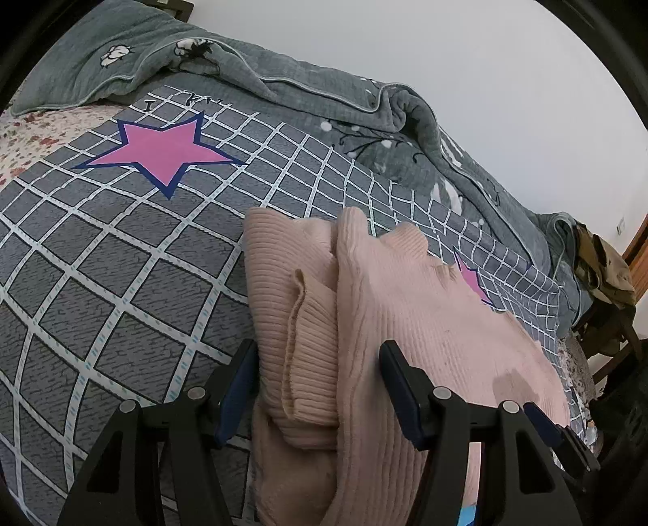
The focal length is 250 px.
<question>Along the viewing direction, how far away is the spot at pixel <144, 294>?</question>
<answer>around 104 millimeters</answer>
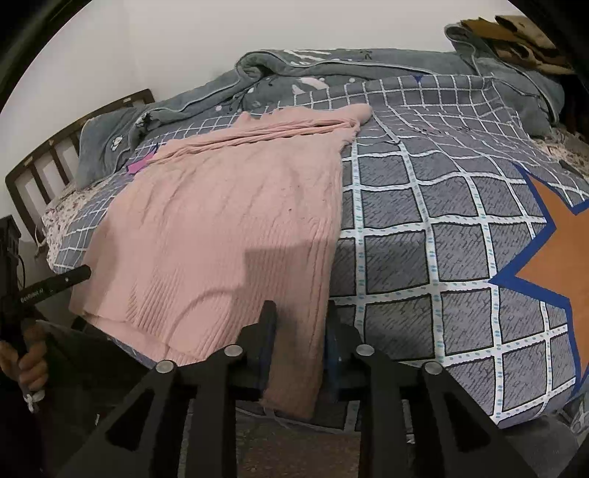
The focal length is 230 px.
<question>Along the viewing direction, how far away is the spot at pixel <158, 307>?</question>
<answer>around 133 millimeters</answer>
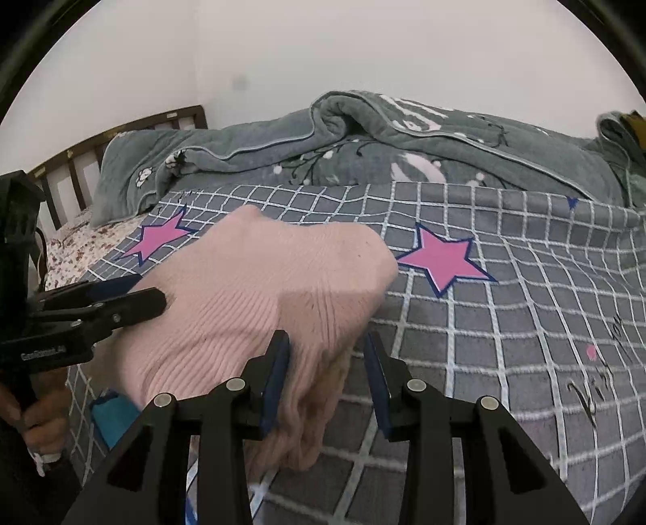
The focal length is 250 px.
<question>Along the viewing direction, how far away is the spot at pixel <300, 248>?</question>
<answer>around 211 millimeters</answer>
